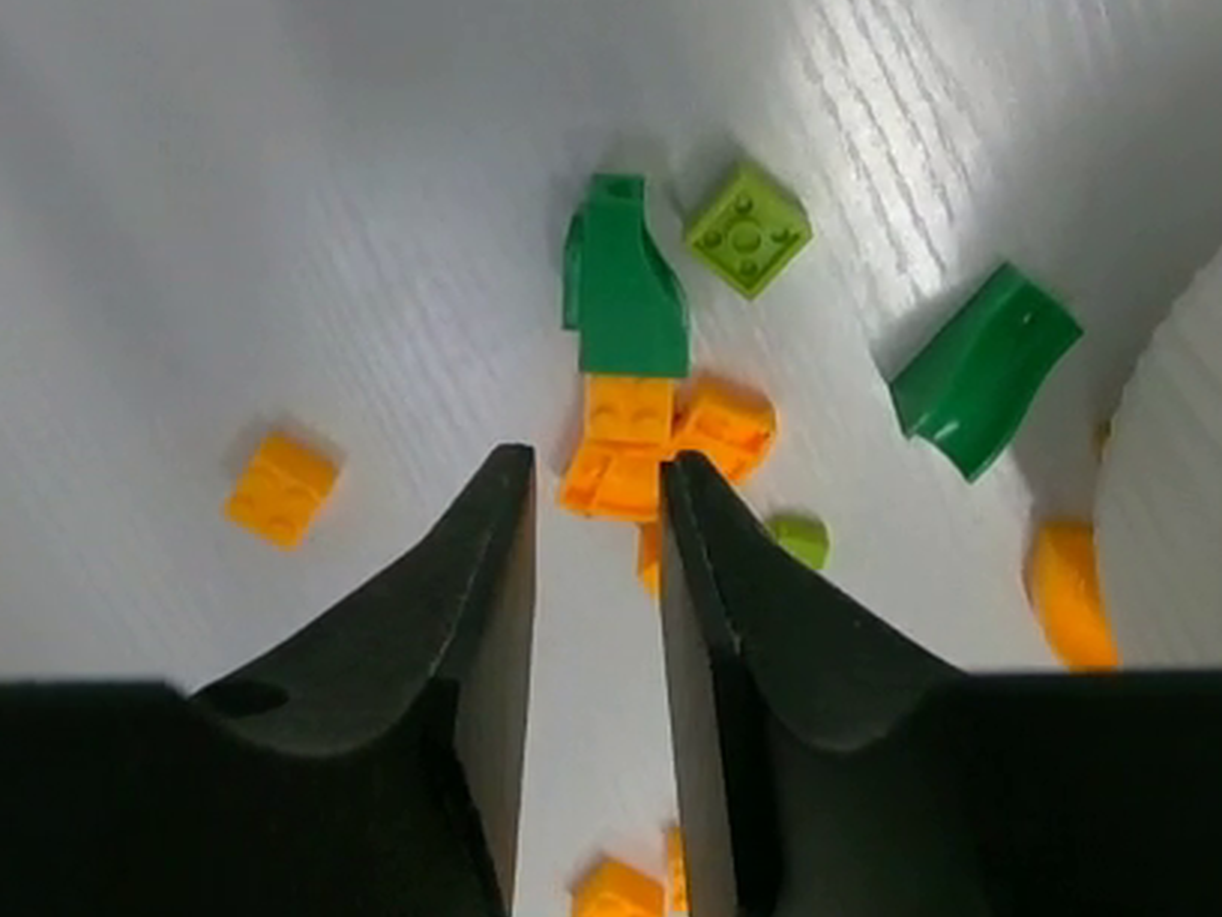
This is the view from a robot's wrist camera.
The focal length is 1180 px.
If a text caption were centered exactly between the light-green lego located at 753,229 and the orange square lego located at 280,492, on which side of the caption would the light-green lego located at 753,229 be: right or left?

Right.

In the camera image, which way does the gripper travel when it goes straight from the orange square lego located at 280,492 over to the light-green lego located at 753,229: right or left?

Right.

